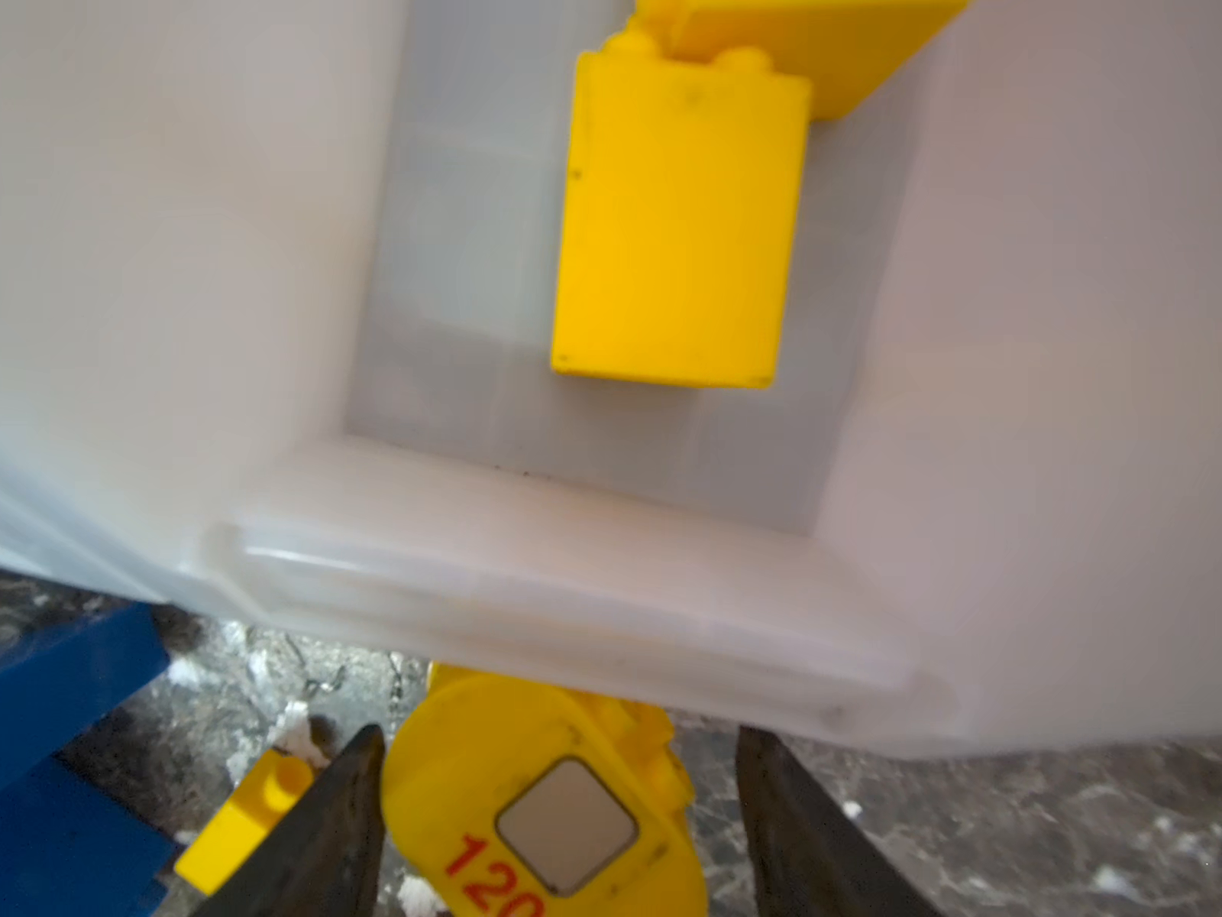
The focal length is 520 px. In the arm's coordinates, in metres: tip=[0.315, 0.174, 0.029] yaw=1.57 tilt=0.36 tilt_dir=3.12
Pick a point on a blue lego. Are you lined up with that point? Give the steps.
Blue lego: pixel (46, 851)
Going straight down, the gripper lands at: (560, 753)
Gap right in the image: about -0.103 m
Gap up in the image: about -0.025 m
Image right, in the arm's axes = (cos(yaw), sin(yaw)) = (cos(1.57), sin(1.57)) = (0.001, 1.000)
Image up, in the arm's axes = (-sin(yaw), cos(yaw)) = (-1.000, 0.001)
Move = gap right * image right + gap up * image up = -0.103 * (0.001, 1.000) + (-0.025) * (-1.000, 0.001) = (0.025, -0.103) m
New position = tip + move = (0.315, 0.174) + (0.025, -0.103) = (0.340, 0.071) m
Length of the move = sqrt(0.025^2 + (-0.103)^2) = 0.106 m
Lined up (within 0.02 m)? 0.106 >= 0.02, so no
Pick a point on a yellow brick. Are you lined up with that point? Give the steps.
Yellow brick: pixel (688, 138)
Going straight down, the gripper lands at: (560, 753)
Gap right in the image: about 0.017 m
Gap up in the image: about 0.093 m
Image right, in the arm's axes = (cos(yaw), sin(yaw)) = (cos(1.57), sin(1.57)) = (0.001, 1.000)
Image up, in the arm's axes = (-sin(yaw), cos(yaw)) = (-1.000, 0.001)
Move = gap right * image right + gap up * image up = 0.017 * (0.001, 1.000) + 0.093 * (-1.000, 0.001) = (-0.093, 0.017) m
New position = tip + move = (0.315, 0.174) + (-0.093, 0.017) = (0.222, 0.191) m
Length of the move = sqrt((-0.093)^2 + 0.017^2) = 0.095 m
Lined up (within 0.02 m)? 0.095 >= 0.02, so no
